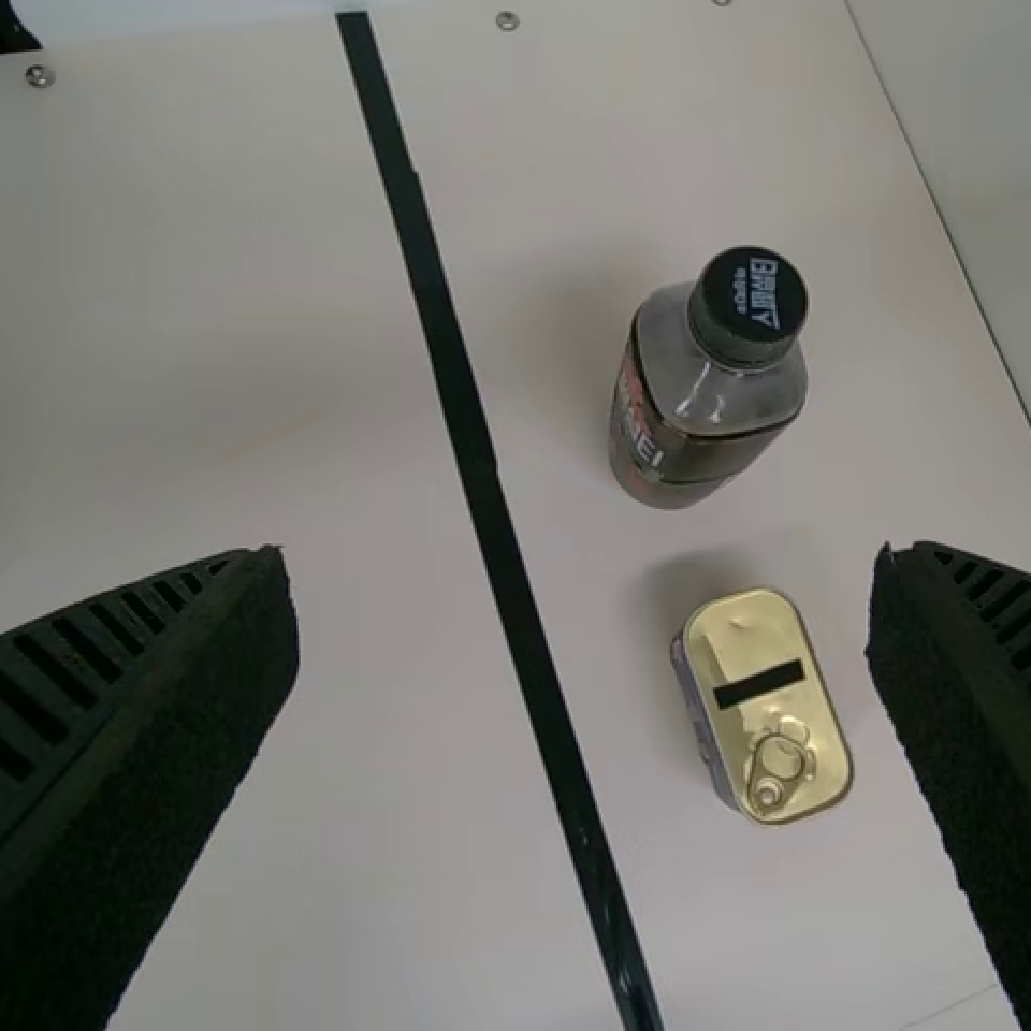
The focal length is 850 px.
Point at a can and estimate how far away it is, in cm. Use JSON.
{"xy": [774, 750], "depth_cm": 36.8}
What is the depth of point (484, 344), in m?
0.447
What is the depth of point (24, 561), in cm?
38.2
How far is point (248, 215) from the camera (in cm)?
44.6
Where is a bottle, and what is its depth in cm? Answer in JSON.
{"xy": [712, 381], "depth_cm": 31.2}
